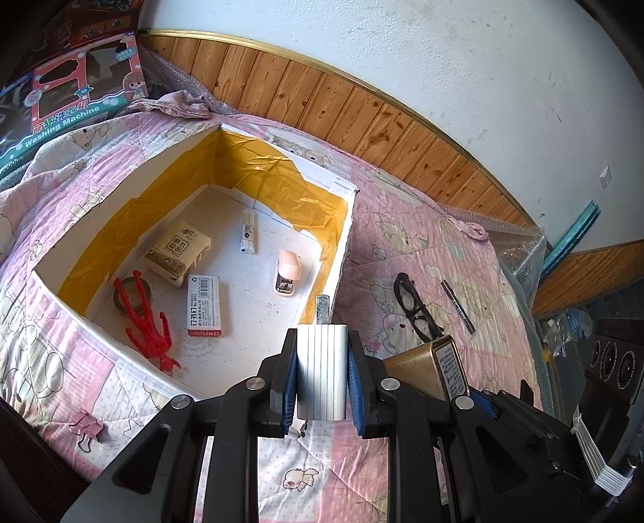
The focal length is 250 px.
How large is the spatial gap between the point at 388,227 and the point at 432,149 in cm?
33.2

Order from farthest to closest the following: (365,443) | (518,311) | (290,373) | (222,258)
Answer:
(518,311) → (222,258) → (365,443) → (290,373)

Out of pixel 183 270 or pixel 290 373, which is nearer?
pixel 290 373

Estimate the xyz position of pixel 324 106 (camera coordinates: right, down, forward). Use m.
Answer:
(0.007, -0.451, 0.561)

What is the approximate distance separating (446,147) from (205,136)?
65.9 cm

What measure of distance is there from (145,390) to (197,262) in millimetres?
165

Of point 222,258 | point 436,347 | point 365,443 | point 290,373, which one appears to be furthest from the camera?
point 222,258

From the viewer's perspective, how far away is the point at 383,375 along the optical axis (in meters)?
0.086

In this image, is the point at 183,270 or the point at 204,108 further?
the point at 204,108

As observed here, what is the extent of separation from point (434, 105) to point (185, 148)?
638mm

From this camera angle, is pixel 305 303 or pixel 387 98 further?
pixel 387 98

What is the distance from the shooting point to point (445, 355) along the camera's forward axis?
0.121m

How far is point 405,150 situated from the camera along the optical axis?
0.640 m

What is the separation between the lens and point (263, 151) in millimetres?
308

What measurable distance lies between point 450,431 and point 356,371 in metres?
0.043

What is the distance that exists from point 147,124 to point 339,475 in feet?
2.398

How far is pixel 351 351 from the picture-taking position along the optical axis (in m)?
0.101

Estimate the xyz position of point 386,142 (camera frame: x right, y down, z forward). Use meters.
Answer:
(0.187, -0.377, 0.627)

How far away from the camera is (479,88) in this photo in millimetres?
441

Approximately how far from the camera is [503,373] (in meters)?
0.436

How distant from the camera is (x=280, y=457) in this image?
0.650 ft

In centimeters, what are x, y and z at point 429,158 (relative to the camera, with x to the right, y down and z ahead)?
(32.8, -34.8, 64.6)

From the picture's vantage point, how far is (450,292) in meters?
0.490
